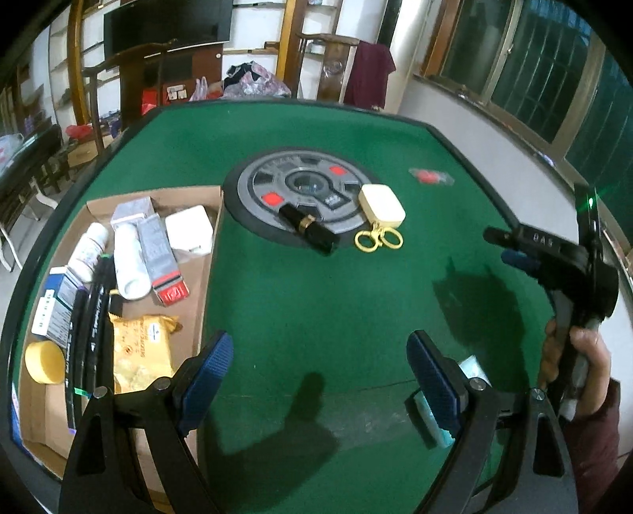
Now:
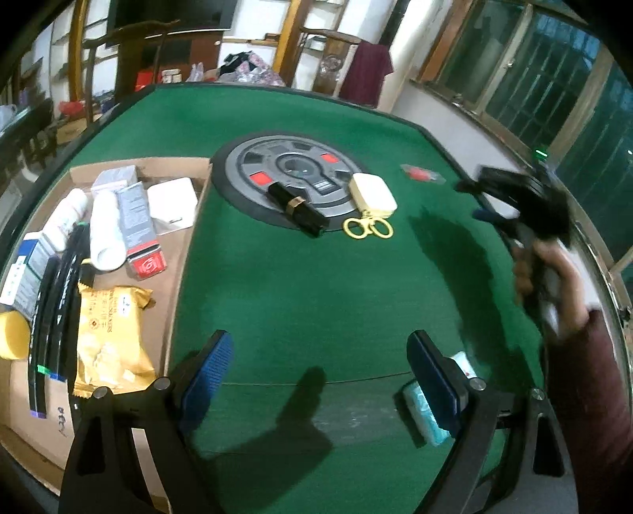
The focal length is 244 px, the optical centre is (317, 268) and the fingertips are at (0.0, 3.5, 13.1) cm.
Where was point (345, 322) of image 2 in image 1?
[356, 333]
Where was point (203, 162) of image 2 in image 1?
[215, 190]
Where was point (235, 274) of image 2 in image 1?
[252, 296]
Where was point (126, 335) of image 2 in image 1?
[158, 359]
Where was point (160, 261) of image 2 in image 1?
[183, 288]
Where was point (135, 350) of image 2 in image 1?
[167, 372]
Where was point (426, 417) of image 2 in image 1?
[433, 420]
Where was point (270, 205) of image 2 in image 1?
[283, 225]
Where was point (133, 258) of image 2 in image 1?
[159, 289]
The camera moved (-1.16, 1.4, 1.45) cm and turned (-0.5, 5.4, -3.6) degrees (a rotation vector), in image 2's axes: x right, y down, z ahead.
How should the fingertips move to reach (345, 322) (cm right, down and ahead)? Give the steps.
Same point in image 1: (356, 333)
Lens distortion: small
With the camera's turn undone = (356, 333) rotated by (0.5, -5.4, 3.6) degrees = (329, 332)
Parallax in x = 329 − 345 = -16 px
Pixels from centre = 329 − 317 = 12 px
Depth = (focal length × move right − pixels from centre × move ahead) / parallax = (244 × (-1.16) − 12 × 1.45) / (-16) = (-283.04 − 17.4) / (-16) = -300.44 / (-16) = 18.8 cm
Right of the camera = (x − centre x) × depth / focal length = (345 − 317) × 18.8 / 244 = 2.2 cm
Down from the camera = (y − centre y) × depth / focal length = (322 − 268) × 18.8 / 244 = 4.2 cm
From the fingertips = (right, down, depth) − fingertips = (2.2, 4.2, 18.8) − (0.0, 3.5, 13.1) = (2.2, 0.7, 5.7) cm
Would the fingertips close on that exact spot? no
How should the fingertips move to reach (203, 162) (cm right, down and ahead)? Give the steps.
Same point in image 1: (215, 190)
Lens distortion: too large to triangulate
Depth ≈ 20.8 cm
Right of the camera ≈ -11.4 cm
Down from the camera ≈ -10.6 cm
From the fingertips = (right, down, depth) − fingertips = (-11.4, -10.6, 20.8) − (0.0, 3.5, 13.1) = (-11.4, -14.1, 7.7) cm
Would the fingertips close on that exact spot? no
